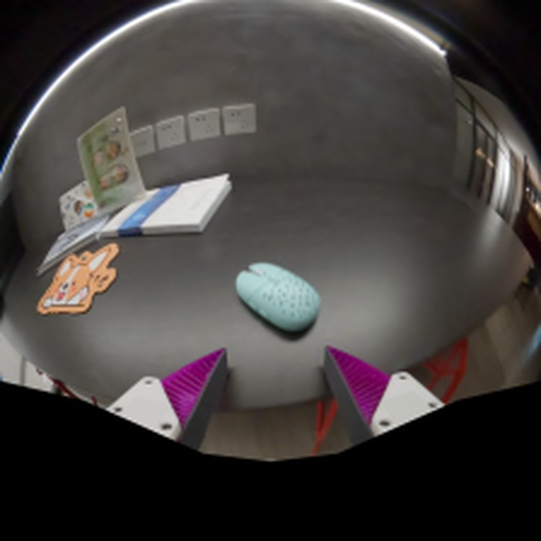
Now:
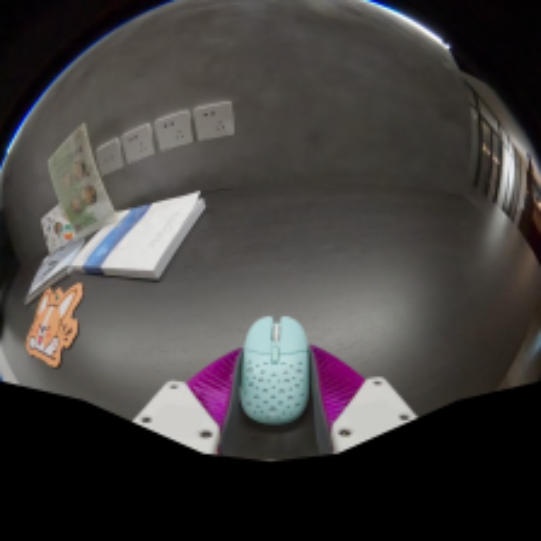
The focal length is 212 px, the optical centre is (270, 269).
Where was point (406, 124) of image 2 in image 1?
[395, 128]
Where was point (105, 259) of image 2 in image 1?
[144, 221]
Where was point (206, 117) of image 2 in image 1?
[233, 116]
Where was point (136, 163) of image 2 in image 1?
[167, 149]
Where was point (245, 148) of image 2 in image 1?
[263, 144]
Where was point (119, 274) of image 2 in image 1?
[160, 231]
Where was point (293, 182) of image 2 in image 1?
[301, 173]
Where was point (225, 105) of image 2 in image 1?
[249, 107]
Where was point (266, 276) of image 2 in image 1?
[290, 228]
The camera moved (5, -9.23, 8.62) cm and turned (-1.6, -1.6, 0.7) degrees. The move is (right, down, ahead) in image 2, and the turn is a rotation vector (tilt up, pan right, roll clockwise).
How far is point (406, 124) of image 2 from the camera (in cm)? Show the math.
Same point in image 1: (395, 128)
Lens distortion: too large to triangulate
Depth by eye ~ 39.6 cm
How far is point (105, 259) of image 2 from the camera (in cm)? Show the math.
Same point in image 1: (144, 221)
Lens distortion: too large to triangulate
Depth by eye ~ 30.5 cm
